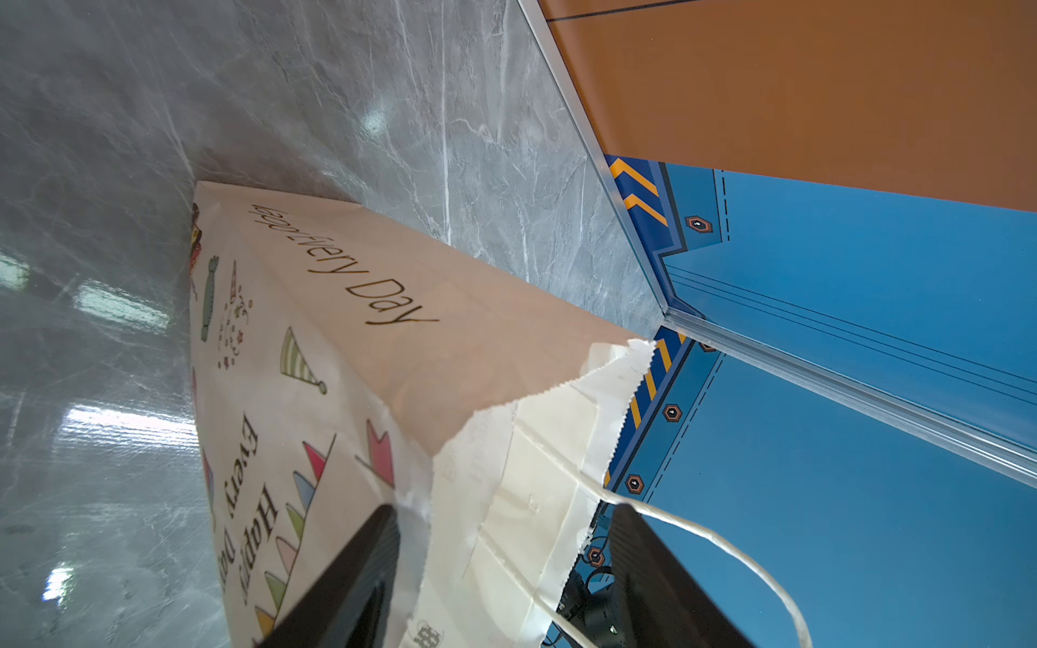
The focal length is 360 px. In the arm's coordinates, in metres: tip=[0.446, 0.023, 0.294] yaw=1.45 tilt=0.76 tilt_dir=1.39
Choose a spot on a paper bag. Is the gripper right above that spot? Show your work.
Paper bag: at (315, 370)
Where the gripper would land: (250, 249)
Error right in the picture ≈ -0.021 m, ignoring height (the point only appears right of the landing spot because of the viewpoint)
Error up in the picture ≈ 0.021 m, ignoring height (the point only appears below the landing spot because of the viewpoint)
Picture right, in the arm's axes = (cos(yaw), sin(yaw)) = (cos(1.45), sin(1.45)) = (0.121, 0.993)
Picture up, in the arm's axes = (-sin(yaw), cos(yaw)) = (-0.993, 0.121)
Move = error right × picture right + error up × picture up = -0.021 × (0.121, 0.993) + 0.021 × (-0.993, 0.121) = (-0.023, -0.018) m
New position = tip + move = (0.446, 0.023) + (-0.023, -0.018) = (0.423, 0.005) m
Distance to move = √((-0.023)² + (-0.018)²) = 0.029 m
Lined up (within 0.02 m)? 0.029 ≥ 0.02, so no
